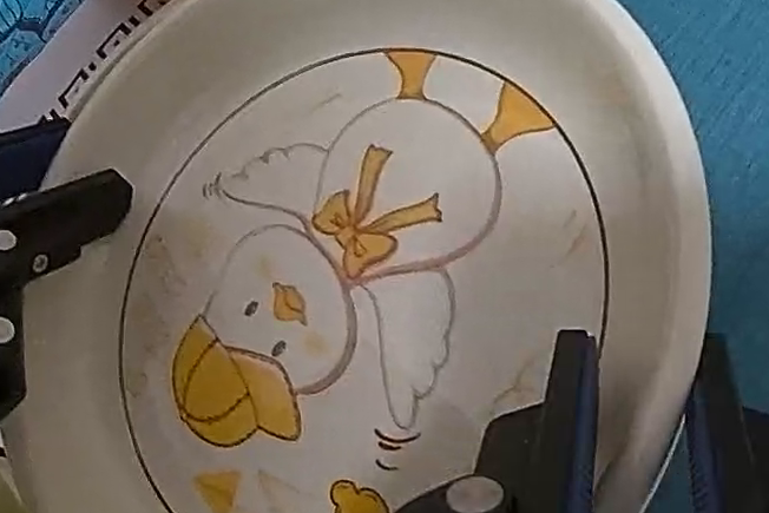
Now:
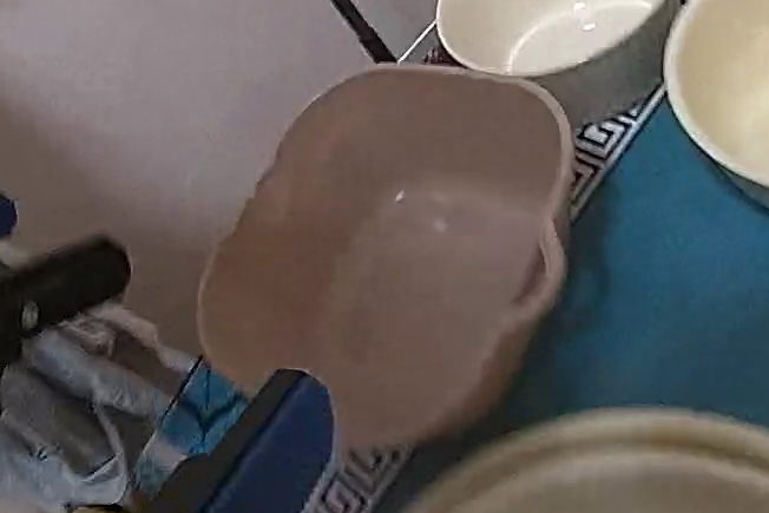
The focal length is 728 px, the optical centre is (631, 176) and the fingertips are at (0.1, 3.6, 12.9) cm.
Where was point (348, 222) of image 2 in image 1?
out of view
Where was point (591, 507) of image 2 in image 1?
[301, 13]
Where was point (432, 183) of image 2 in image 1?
out of view
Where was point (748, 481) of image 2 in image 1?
out of view
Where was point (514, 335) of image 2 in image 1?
out of view
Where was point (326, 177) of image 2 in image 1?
out of view
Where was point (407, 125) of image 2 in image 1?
out of view
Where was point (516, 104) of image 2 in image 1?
out of view
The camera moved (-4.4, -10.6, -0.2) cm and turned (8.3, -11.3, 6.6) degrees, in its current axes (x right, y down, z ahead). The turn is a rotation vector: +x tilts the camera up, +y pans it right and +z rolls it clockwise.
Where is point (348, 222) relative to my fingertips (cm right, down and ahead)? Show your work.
Same point in image 1: out of view, so can't triangulate
Depth: about 31.6 cm
Right of the camera: about -13.0 cm
Down from the camera: about 2.1 cm
From the fingertips = (right, down, depth) - fingertips = (-13.0, 2.1, 31.6) - (0.1, 3.6, 12.9) = (-13.1, -1.5, 18.7) cm
Is that point where the fingertips would close? no
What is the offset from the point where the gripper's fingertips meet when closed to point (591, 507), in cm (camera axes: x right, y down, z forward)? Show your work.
Same point in image 1: (301, 13)
Lens distortion: too large to triangulate
Depth: about 20.1 cm
Right of the camera: about -1.2 cm
Down from the camera: about 9.9 cm
From the fingertips = (right, down, depth) - fingertips = (-1.2, 9.9, 20.1) - (0.1, 3.6, 12.9) = (-1.3, 6.3, 7.2) cm
Is that point where the fingertips would close? no
